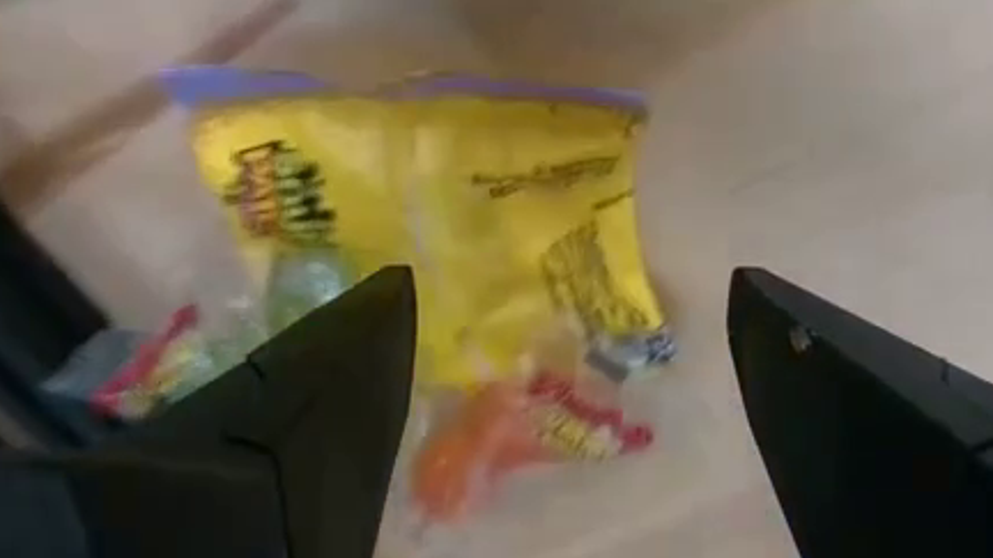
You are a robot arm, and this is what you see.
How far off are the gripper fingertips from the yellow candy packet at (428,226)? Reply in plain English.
The fingertips are 3 centimetres from the yellow candy packet at (428,226).
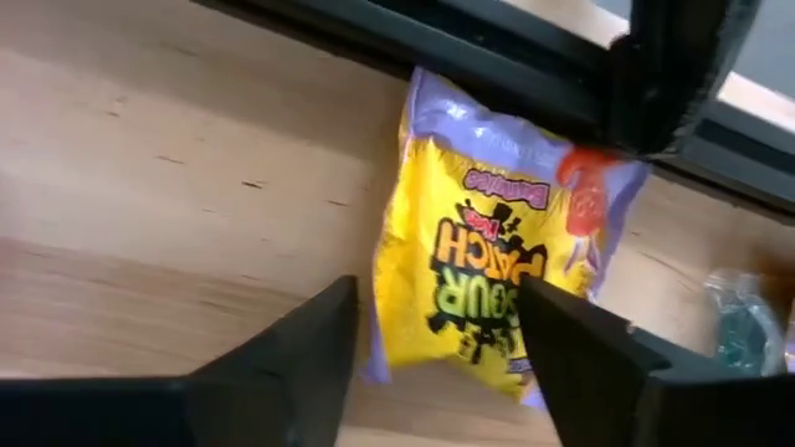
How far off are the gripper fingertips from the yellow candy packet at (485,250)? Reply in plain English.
The fingertips are 2 centimetres from the yellow candy packet at (485,250).
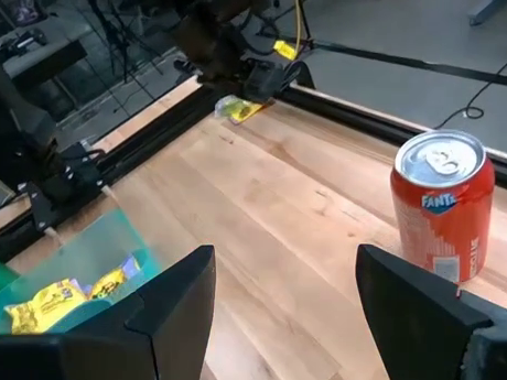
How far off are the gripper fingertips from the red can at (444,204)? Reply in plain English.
The fingertips are 16 centimetres from the red can at (444,204).
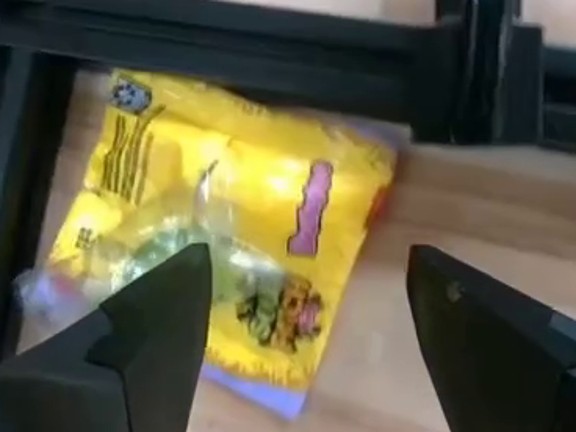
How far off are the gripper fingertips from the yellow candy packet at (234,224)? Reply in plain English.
The fingertips are 3 centimetres from the yellow candy packet at (234,224).
